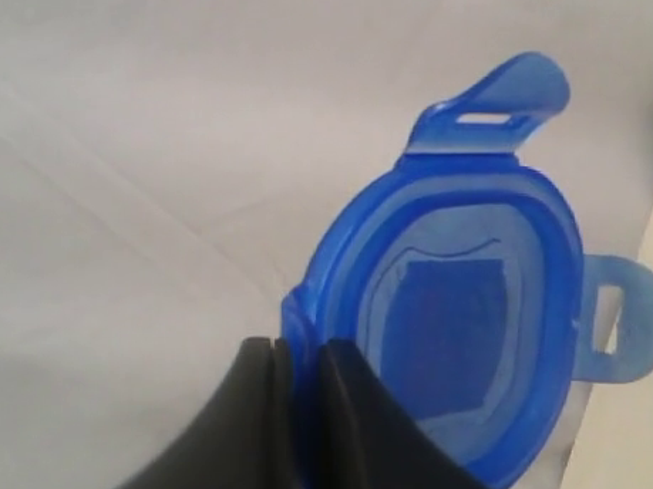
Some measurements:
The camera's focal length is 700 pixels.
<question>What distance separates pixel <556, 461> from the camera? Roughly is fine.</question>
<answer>about 54 centimetres</answer>
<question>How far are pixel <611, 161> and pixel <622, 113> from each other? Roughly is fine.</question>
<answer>about 3 centimetres</answer>
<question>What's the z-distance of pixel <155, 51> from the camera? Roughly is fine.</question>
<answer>about 40 centimetres</answer>
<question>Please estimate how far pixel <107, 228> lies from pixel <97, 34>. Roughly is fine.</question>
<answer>about 11 centimetres</answer>
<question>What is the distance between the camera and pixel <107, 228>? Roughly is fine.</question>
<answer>about 42 centimetres</answer>
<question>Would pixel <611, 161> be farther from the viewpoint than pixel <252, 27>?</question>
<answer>yep</answer>
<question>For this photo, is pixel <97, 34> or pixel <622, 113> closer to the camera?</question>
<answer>pixel <97, 34></answer>
